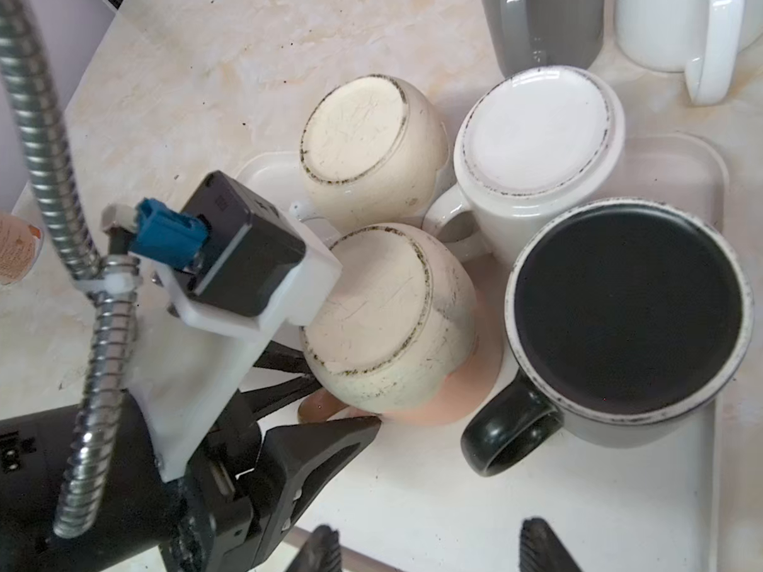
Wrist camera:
(1) Going to the squat black mug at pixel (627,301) and then back again, does the gripper move leftward first, in the camera's view?
Solution: no
(2) Moving sideways at a steady speed, the squat black mug would exit the picture slowest by heading which way, right or left?
Solution: left
